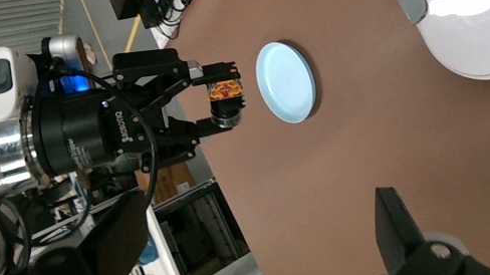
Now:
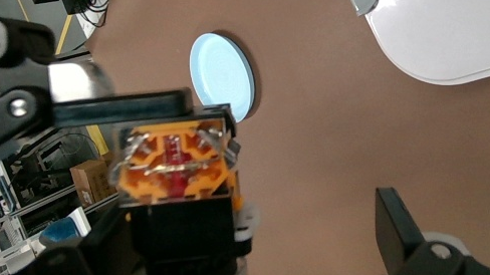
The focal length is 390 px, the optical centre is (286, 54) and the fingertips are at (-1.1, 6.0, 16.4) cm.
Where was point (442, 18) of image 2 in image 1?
[480, 24]
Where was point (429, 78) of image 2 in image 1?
[472, 74]
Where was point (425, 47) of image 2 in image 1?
[466, 48]
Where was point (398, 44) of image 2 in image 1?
[444, 47]
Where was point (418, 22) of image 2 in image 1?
[460, 28]
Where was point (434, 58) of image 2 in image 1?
[475, 57]
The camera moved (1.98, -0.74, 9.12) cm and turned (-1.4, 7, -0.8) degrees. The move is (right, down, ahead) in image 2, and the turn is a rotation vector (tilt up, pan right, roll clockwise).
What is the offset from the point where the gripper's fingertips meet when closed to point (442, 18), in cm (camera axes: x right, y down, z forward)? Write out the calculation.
Match in image 1: (480, 24)
Lens distortion: small, but there's too little parallax to triangulate reliably
Depth ≈ 30.5 cm
Right of the camera = (x - centre x) * depth / focal length = (442 - 286) * 30.5 / 390 = 12.2 cm
Down from the camera = (y - centre y) * depth / focal length = (18 - 54) * 30.5 / 390 = -2.8 cm
Offset = (right, down, depth) - fingertips = (12.2, -2.8, 30.5) - (-1.1, 6.0, 16.4) = (13.3, -8.8, 14.1) cm
Between the fingers? no
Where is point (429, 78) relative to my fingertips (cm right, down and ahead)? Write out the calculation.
Match in image 1: (472, 74)
Lens distortion: small, but there's too little parallax to triangulate reliably
Depth ≈ 32.5 cm
Right of the camera = (x - centre x) * depth / focal length = (429 - 286) * 32.5 / 390 = 11.9 cm
Down from the camera = (y - centre y) * depth / focal length = (78 - 54) * 32.5 / 390 = 2.0 cm
Offset = (right, down, depth) - fingertips = (11.9, 2.0, 32.5) - (-1.1, 6.0, 16.4) = (13.0, -4.0, 16.1) cm
Between the fingers? no
